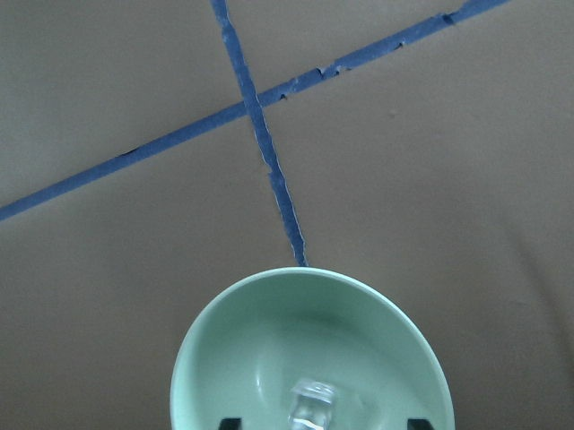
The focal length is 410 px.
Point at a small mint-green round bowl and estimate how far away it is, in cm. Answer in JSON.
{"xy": [290, 324], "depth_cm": 24.0}
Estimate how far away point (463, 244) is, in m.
0.233
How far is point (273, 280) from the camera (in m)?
0.207
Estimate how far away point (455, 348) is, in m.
0.230
